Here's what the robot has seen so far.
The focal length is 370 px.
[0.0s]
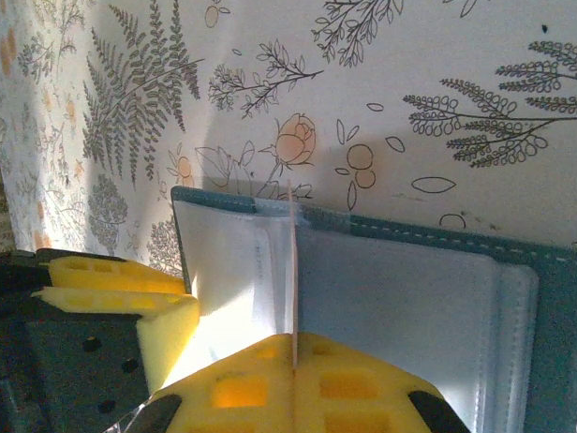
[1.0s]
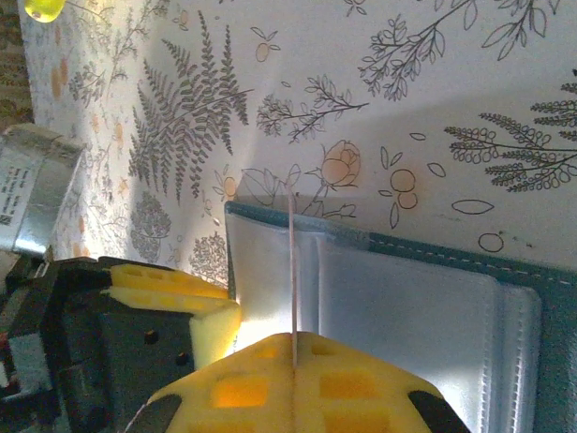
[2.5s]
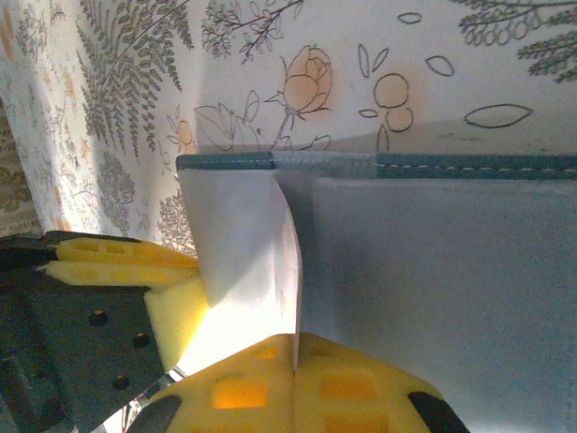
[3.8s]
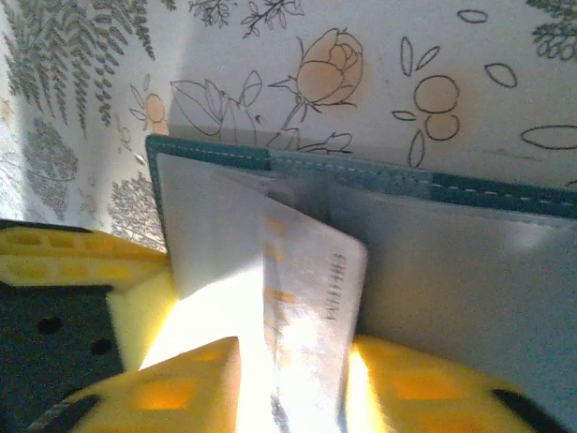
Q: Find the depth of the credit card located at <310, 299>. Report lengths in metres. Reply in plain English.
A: Seen from the camera, the credit card located at <310, 299> lies at a depth of 0.087 m.
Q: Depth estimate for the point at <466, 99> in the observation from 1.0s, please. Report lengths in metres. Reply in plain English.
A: The camera depth at the point at <466, 99> in the observation from 1.0s is 0.102 m.
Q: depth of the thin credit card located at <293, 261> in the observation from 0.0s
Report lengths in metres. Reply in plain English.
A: The z-distance from the camera to the thin credit card located at <293, 261> in the observation from 0.0s is 0.122 m.
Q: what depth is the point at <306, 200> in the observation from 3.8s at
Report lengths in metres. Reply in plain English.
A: The camera's distance to the point at <306, 200> in the observation from 3.8s comes out to 0.087 m.
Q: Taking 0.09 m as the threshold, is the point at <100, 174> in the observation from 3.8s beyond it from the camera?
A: yes
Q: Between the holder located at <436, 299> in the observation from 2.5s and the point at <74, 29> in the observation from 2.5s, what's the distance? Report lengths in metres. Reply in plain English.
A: A straight line from the holder located at <436, 299> in the observation from 2.5s to the point at <74, 29> in the observation from 2.5s would be 0.247 m long.
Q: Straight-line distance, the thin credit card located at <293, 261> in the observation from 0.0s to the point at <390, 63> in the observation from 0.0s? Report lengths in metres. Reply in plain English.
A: Going straight from the thin credit card located at <293, 261> in the observation from 0.0s to the point at <390, 63> in the observation from 0.0s covers 0.066 m.
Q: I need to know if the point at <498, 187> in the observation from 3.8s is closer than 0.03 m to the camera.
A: no
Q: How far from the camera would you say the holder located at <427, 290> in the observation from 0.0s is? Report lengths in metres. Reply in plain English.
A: The range from the camera to the holder located at <427, 290> in the observation from 0.0s is 0.094 m.
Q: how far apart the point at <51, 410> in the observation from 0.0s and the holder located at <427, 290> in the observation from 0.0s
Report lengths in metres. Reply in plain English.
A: The real-world distance between the point at <51, 410> in the observation from 0.0s and the holder located at <427, 290> in the observation from 0.0s is approximately 0.129 m.
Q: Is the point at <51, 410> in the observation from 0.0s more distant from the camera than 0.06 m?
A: yes
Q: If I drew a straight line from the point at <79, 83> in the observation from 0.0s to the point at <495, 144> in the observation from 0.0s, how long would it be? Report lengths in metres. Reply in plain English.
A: Measured in 3D, the distance from the point at <79, 83> in the observation from 0.0s to the point at <495, 144> in the observation from 0.0s is 0.265 m.
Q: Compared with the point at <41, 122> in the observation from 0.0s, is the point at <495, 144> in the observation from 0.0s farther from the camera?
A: no
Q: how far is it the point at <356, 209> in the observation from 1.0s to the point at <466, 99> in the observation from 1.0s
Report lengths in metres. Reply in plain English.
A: The 3D distance between the point at <356, 209> in the observation from 1.0s and the point at <466, 99> in the observation from 1.0s comes to 0.051 m.
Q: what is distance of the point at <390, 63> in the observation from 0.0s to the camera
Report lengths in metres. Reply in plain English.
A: Measured from the camera, the point at <390, 63> in the observation from 0.0s is 0.097 m away.
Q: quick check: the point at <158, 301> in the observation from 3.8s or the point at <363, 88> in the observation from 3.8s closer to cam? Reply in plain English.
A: Comparing the point at <158, 301> in the observation from 3.8s with the point at <363, 88> in the observation from 3.8s, the nearer to the camera is the point at <363, 88> in the observation from 3.8s.
